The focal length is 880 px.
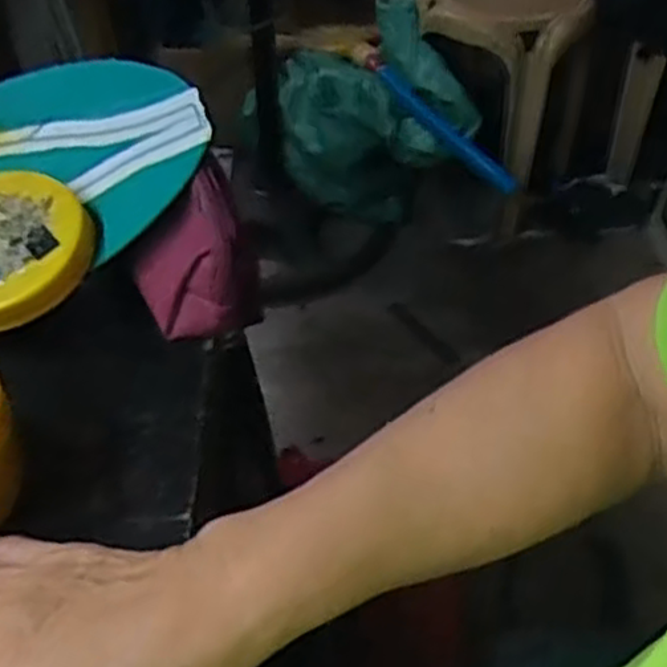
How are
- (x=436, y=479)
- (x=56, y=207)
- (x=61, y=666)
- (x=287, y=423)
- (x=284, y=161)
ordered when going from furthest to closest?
1. (x=284, y=161)
2. (x=287, y=423)
3. (x=56, y=207)
4. (x=436, y=479)
5. (x=61, y=666)

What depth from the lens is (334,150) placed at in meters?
1.604

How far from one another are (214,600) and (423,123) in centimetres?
130.5

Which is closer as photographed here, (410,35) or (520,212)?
(410,35)

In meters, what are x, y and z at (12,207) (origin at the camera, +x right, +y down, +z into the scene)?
(-0.171, -0.068, 0.490)

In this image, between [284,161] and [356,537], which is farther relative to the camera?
[284,161]

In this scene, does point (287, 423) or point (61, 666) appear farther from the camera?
point (287, 423)

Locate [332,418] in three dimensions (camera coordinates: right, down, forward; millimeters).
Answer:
(-1, 147, 1528)

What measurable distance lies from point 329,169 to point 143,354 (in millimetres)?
1223

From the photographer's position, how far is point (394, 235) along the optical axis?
1.777m

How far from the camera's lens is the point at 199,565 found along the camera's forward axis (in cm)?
32.5

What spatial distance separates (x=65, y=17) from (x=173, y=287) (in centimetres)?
145.6

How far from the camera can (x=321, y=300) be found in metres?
1.619

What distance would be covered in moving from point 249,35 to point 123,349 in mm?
1225

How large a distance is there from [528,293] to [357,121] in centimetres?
44.1

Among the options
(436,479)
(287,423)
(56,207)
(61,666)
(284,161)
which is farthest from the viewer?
(284,161)

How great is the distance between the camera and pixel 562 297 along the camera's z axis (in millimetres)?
1603

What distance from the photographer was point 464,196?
5.797ft

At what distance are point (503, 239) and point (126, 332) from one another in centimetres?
129.8

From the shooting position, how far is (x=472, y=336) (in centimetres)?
155.9

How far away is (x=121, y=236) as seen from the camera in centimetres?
50.2

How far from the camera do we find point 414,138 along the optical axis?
5.084 ft

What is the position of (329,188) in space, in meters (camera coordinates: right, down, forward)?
(-0.006, -0.283, 1.734)
